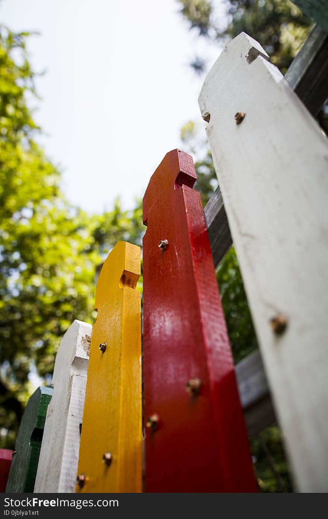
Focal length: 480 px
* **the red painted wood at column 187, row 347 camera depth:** 572 millimetres
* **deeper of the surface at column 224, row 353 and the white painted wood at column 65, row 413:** The white painted wood at column 65, row 413
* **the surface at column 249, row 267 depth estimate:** 526 millimetres
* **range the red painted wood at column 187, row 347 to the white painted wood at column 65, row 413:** 348 millimetres
